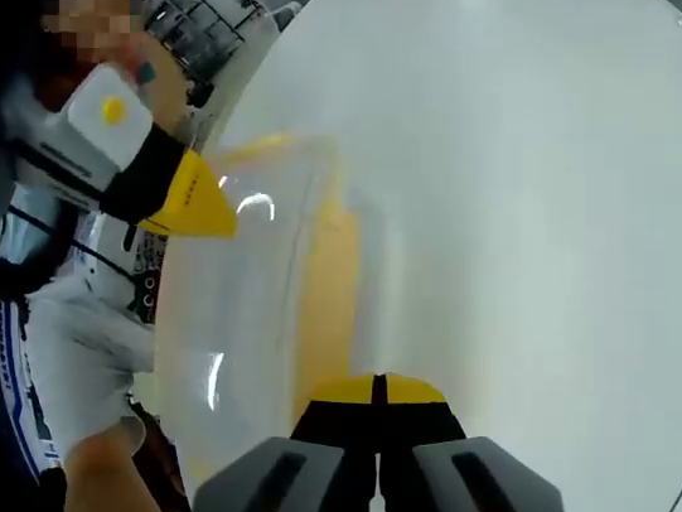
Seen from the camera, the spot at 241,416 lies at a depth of 18.9 cm.
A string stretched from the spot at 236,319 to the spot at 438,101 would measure 25.2 cm.
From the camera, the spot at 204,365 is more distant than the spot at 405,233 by 7.0 cm.
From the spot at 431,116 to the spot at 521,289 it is 14.2 cm.
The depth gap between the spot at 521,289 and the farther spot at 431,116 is 5.7 cm.
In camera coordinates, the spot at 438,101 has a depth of 17.8 cm.
